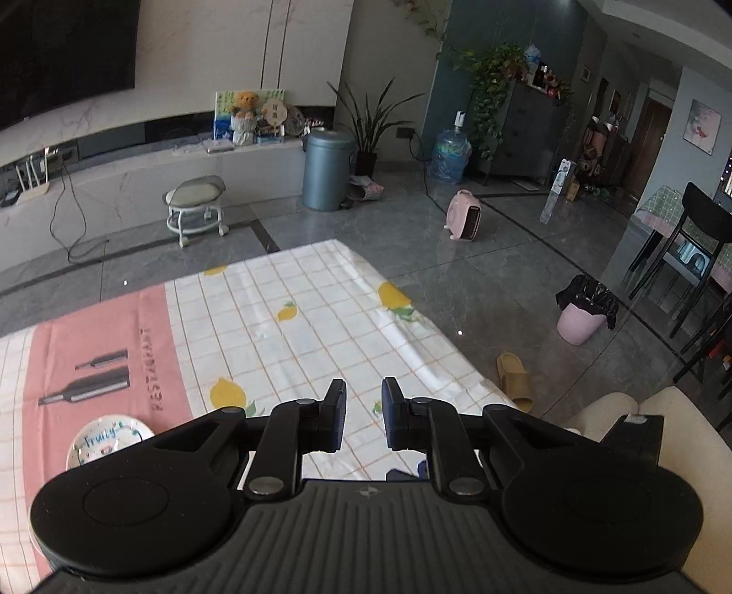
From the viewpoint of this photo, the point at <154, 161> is 127.9 cm away.
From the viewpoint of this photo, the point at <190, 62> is 119.9 cm away.
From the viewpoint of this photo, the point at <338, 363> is 48.5 cm away.
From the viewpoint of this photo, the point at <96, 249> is 120.3 cm away.
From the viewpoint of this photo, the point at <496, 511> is 5.2 cm away.
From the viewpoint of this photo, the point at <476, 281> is 146.0 cm away.
